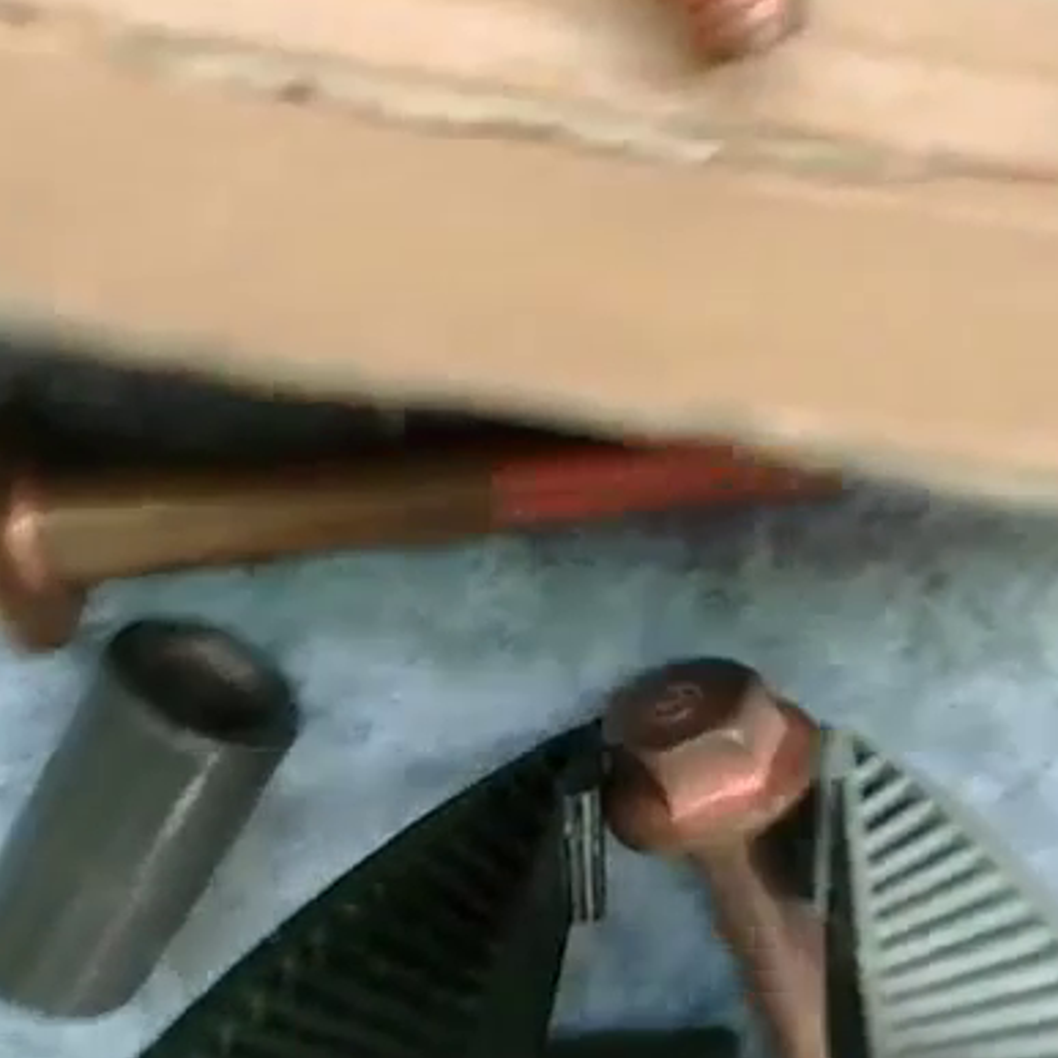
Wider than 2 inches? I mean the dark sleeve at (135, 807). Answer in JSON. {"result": false}
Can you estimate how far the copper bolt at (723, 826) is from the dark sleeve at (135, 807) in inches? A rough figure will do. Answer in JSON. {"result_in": 2}
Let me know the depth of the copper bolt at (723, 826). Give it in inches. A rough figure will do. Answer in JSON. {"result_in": 4}
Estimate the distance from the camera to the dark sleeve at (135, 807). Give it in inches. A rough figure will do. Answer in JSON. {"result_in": 4}
